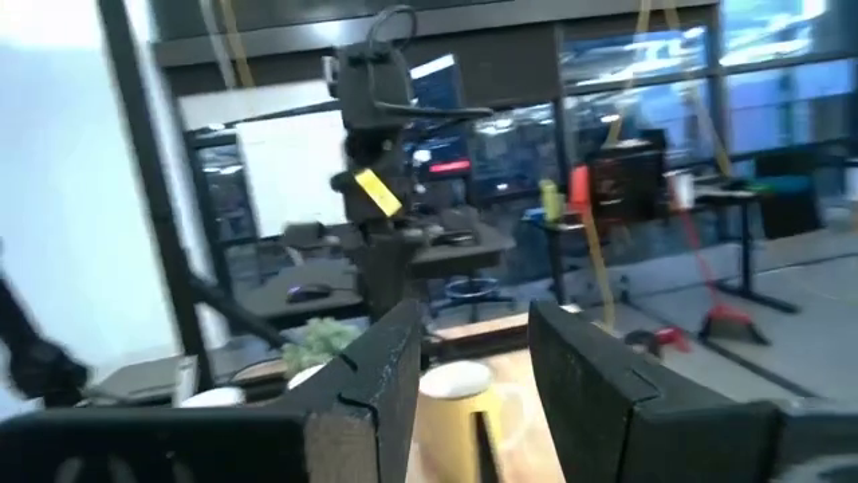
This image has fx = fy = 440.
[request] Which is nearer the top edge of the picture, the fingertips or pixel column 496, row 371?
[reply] the fingertips
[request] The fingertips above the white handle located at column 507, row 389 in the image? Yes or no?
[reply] yes
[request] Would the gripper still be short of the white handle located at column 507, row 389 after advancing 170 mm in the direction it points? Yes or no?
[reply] yes
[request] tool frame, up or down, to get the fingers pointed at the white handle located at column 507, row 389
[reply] down
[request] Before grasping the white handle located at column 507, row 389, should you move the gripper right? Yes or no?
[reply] yes
